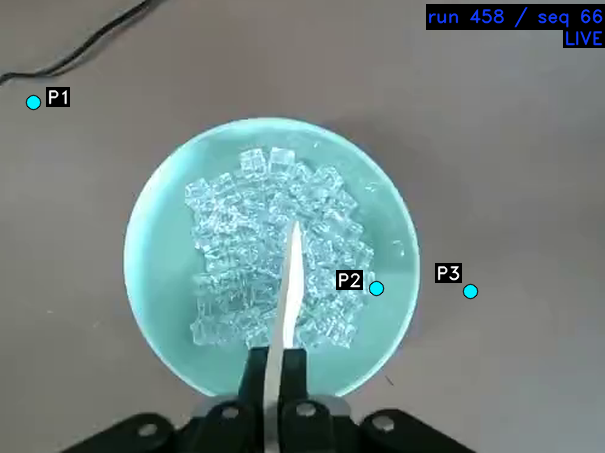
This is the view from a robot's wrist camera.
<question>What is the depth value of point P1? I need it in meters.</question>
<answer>0.417</answer>
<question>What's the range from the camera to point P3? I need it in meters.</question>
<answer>0.401</answer>
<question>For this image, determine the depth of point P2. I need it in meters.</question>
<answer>0.350</answer>
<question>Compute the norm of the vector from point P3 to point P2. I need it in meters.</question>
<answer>0.102</answer>
